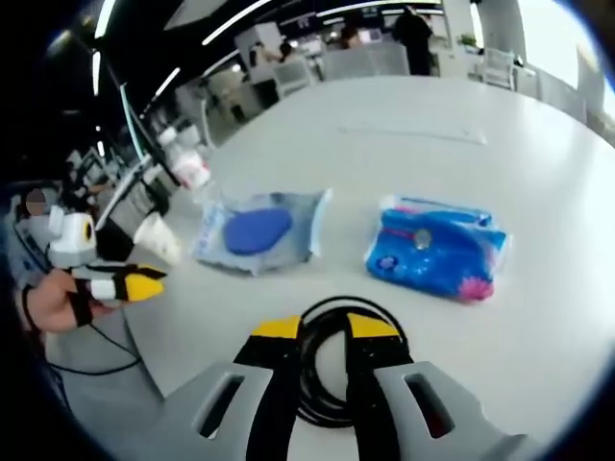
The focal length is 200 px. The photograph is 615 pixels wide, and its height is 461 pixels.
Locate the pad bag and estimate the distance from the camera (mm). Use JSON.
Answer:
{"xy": [257, 230], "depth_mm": 258}

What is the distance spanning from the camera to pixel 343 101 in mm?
542

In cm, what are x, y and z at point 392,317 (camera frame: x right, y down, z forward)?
(6.4, 7.9, 15.3)

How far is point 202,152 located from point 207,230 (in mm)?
1531

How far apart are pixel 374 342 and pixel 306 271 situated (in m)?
0.143

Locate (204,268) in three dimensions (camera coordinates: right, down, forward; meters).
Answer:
(-0.167, 0.064, 0.262)

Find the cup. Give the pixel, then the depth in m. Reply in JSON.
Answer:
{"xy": [158, 239], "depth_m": 0.250}

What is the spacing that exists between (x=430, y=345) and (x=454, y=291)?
51 mm

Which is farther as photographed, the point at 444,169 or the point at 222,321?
the point at 444,169

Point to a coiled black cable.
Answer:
[336, 370]

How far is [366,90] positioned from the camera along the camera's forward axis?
0.573 meters

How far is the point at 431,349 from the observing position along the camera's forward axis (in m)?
0.125

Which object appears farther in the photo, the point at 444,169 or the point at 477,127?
the point at 477,127

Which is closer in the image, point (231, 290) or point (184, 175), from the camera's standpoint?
point (231, 290)

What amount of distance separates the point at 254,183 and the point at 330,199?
16.7 cm

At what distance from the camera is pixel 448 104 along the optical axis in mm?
383

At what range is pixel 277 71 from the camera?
2.045m

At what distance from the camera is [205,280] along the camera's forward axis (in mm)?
246

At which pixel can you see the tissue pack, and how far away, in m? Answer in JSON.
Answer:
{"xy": [437, 248], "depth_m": 0.171}

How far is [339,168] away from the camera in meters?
0.313

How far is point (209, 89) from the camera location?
3019 millimetres
